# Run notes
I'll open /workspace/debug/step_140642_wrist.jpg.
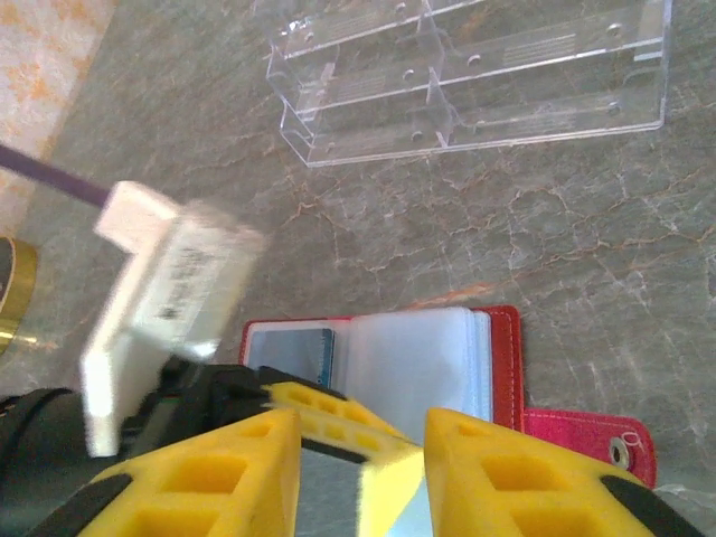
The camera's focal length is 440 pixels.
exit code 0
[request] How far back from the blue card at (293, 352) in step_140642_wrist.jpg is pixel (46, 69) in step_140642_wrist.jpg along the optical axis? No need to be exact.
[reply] Behind the blue card at (293, 352) in step_140642_wrist.jpg, at a greater camera distance, sits pixel (46, 69) in step_140642_wrist.jpg, by 385 millimetres.
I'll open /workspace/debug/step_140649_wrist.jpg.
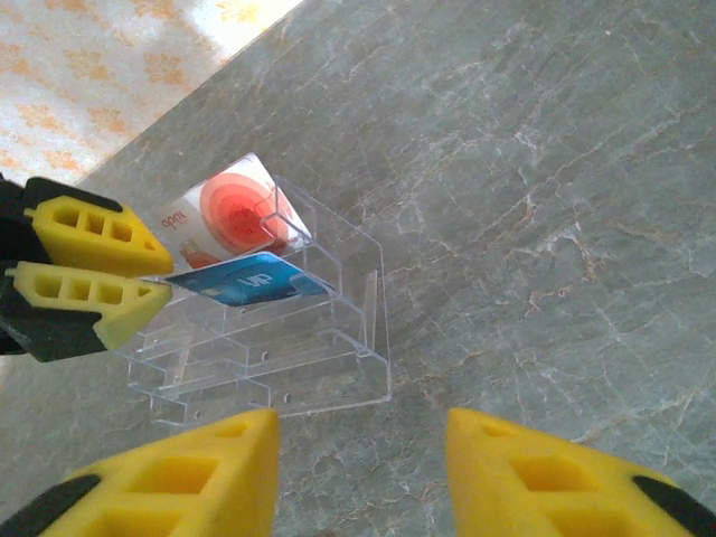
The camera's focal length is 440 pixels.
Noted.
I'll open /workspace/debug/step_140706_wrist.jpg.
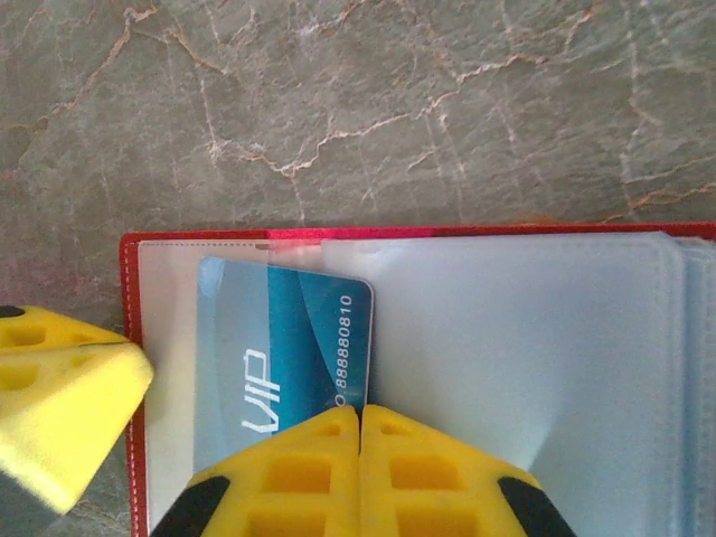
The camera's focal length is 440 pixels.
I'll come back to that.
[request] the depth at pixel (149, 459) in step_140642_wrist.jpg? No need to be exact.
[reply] The camera sees pixel (149, 459) in step_140642_wrist.jpg at a depth of 68 millimetres.
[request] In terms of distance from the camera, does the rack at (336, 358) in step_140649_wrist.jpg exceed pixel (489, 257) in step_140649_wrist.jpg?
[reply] Yes
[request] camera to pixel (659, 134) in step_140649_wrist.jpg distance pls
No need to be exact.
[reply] Pixel (659, 134) in step_140649_wrist.jpg has a depth from the camera of 216 millimetres.
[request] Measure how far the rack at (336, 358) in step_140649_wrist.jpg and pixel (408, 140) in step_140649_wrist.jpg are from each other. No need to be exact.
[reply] The estimated distance from pixel (408, 140) in step_140649_wrist.jpg to the rack at (336, 358) in step_140649_wrist.jpg is 162 millimetres.
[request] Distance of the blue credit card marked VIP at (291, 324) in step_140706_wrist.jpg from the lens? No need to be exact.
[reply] The distance from the camera to the blue credit card marked VIP at (291, 324) in step_140706_wrist.jpg is 101 millimetres.
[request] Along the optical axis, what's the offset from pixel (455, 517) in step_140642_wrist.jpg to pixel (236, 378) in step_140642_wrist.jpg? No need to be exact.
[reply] The depth of pixel (236, 378) in step_140642_wrist.jpg exceeds that of pixel (455, 517) in step_140642_wrist.jpg by 92 millimetres.
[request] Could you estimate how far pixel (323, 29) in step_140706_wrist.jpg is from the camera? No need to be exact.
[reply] Pixel (323, 29) in step_140706_wrist.jpg is at a depth of 99 millimetres.
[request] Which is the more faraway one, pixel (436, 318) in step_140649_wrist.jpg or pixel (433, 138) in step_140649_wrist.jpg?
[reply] Of pixel (436, 318) in step_140649_wrist.jpg and pixel (433, 138) in step_140649_wrist.jpg, the one sitting further away is pixel (433, 138) in step_140649_wrist.jpg.
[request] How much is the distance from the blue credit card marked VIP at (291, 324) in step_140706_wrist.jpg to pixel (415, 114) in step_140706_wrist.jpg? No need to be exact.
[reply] Straight-line distance, the blue credit card marked VIP at (291, 324) in step_140706_wrist.jpg to pixel (415, 114) in step_140706_wrist.jpg: 54 millimetres.
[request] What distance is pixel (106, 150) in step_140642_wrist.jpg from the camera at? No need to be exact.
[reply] Pixel (106, 150) in step_140642_wrist.jpg lies at roughly 466 millimetres from the camera.
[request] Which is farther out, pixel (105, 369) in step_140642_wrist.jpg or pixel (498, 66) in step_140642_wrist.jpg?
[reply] Between pixel (105, 369) in step_140642_wrist.jpg and pixel (498, 66) in step_140642_wrist.jpg, the greater distance from the camera belongs to pixel (498, 66) in step_140642_wrist.jpg.
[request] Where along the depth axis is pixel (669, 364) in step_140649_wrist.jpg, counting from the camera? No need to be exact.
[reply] The distance between the lens and pixel (669, 364) in step_140649_wrist.jpg is 183 millimetres.
